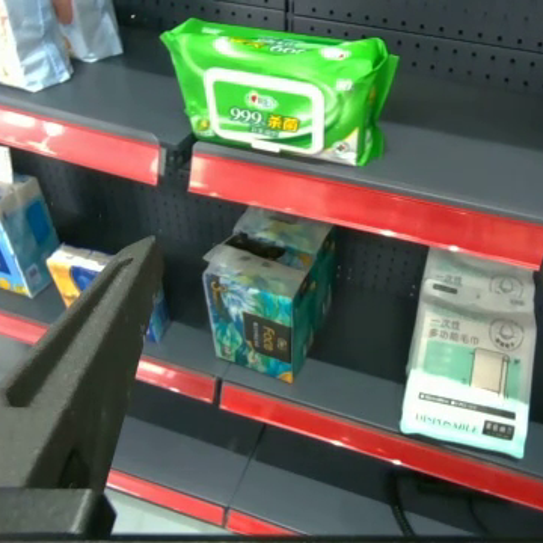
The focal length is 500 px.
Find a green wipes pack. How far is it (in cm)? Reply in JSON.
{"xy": [278, 88], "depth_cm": 42.4}
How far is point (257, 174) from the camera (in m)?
0.470
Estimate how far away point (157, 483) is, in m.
0.933
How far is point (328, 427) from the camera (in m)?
0.697
